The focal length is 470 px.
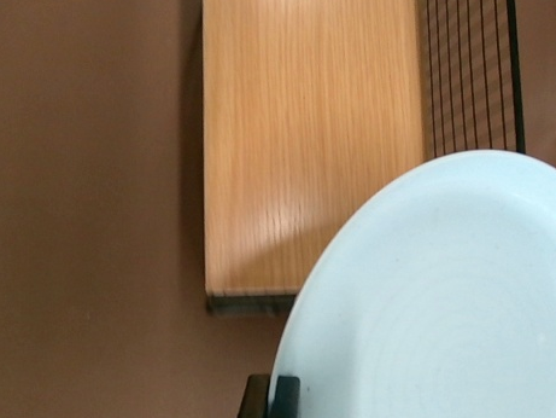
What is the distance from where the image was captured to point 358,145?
1.031 ft

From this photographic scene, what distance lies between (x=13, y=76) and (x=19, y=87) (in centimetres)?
1.1

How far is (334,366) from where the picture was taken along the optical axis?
0.520ft

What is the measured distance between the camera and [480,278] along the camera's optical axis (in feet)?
0.567

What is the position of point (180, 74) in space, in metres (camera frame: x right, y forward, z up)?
(-0.094, 0.468, 0.130)

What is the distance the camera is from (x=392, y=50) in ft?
1.077

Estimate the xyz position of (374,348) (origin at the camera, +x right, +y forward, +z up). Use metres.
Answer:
(0.034, 0.162, -0.050)

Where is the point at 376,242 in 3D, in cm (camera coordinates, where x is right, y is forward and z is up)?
(3.5, 16.3, -1.2)

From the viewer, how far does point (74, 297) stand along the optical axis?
426 mm

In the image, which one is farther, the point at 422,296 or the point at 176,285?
the point at 176,285

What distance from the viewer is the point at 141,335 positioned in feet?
1.407

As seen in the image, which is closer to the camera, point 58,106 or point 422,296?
point 422,296

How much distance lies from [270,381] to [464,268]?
83 mm

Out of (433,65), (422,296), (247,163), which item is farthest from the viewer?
(433,65)

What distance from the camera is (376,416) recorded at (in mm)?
162

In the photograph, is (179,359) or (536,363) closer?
(536,363)

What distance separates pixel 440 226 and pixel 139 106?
0.361 metres

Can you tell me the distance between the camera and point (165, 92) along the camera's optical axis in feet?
1.520

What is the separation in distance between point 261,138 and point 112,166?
202 mm

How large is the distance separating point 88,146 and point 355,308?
361mm

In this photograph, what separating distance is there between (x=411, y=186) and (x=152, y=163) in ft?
1.103

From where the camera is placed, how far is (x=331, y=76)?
318 millimetres

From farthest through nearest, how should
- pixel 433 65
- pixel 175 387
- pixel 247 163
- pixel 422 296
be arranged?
1. pixel 175 387
2. pixel 433 65
3. pixel 247 163
4. pixel 422 296
